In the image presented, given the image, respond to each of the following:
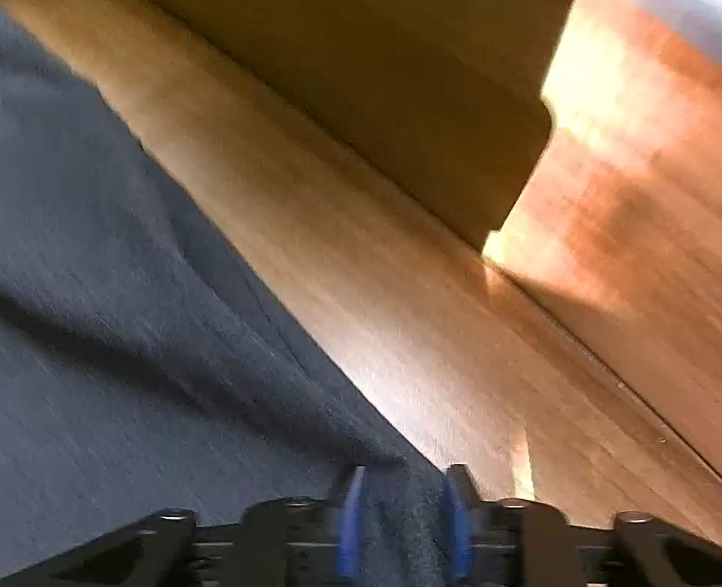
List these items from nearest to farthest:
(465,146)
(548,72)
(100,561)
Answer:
(100,561) → (548,72) → (465,146)

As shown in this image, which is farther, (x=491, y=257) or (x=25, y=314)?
(x=491, y=257)

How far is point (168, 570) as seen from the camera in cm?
6.9

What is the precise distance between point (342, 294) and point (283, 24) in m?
0.14

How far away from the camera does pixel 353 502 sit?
0.10 metres

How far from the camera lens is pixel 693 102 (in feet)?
0.42

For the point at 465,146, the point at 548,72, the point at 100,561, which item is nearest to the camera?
the point at 100,561

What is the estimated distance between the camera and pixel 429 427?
7.66 inches

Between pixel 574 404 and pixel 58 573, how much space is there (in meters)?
0.19

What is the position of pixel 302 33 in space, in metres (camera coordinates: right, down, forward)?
(-0.029, -0.124, 0.242)

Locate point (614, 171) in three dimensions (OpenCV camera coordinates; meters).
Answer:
(0.082, -0.041, 0.165)

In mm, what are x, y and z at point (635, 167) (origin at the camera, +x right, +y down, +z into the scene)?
(86, -42, 157)

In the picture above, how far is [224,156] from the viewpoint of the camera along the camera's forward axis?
25.4 centimetres

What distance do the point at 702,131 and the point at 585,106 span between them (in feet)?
0.13

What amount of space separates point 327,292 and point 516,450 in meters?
0.10

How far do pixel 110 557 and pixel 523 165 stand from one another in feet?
0.59

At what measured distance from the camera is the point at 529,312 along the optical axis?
0.23m

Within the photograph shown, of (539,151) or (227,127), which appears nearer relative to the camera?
(539,151)

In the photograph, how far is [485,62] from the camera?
0.18 metres

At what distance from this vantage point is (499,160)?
0.662ft

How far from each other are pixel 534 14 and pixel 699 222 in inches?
3.26

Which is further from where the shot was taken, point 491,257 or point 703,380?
point 491,257

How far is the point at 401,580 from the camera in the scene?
0.14 m
